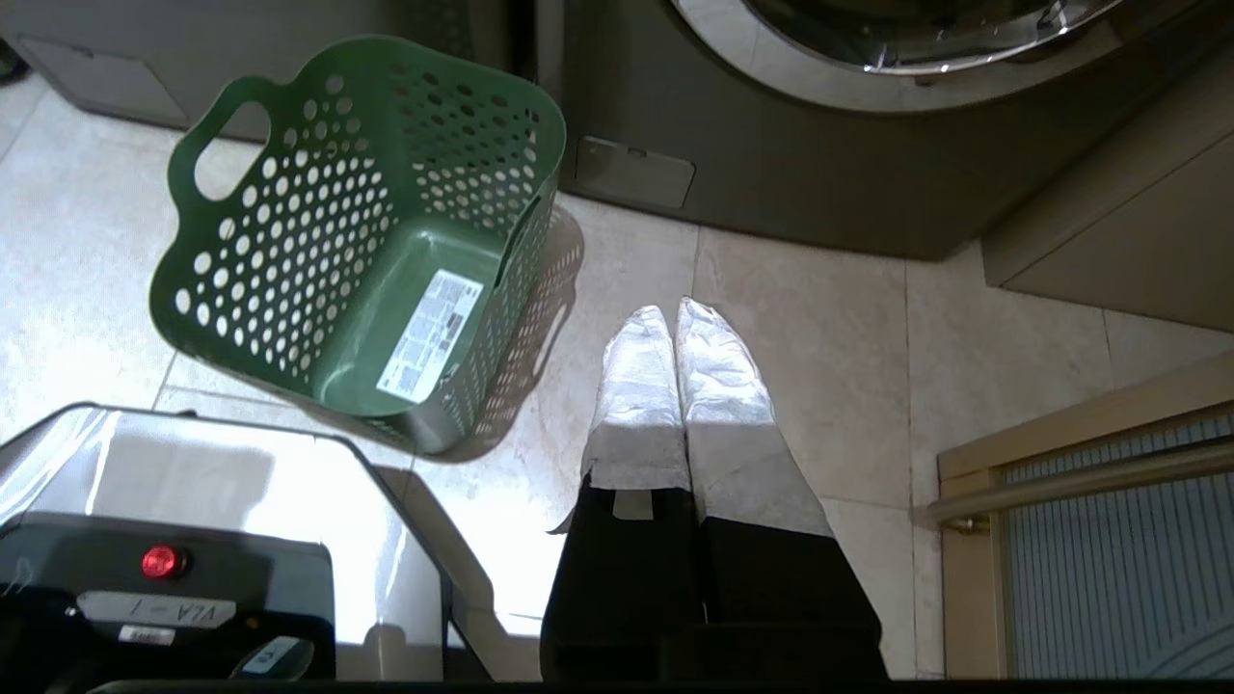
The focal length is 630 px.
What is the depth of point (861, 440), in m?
0.890
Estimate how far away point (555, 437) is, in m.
0.843
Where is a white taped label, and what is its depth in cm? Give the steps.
Position in the image: (413, 369)
Edge pixels: (399, 397), (460, 275)
Size in the image = sqrt((460 - 399)^2 + (397 - 275)^2) = 136 px
Actual size: about 19.4 cm
Depth = focal length * actual size / size in the image = 630 * 19.4 / 136 = 89.9 cm
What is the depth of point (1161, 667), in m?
0.530
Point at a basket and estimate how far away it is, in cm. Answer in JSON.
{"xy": [344, 278], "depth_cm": 81.7}
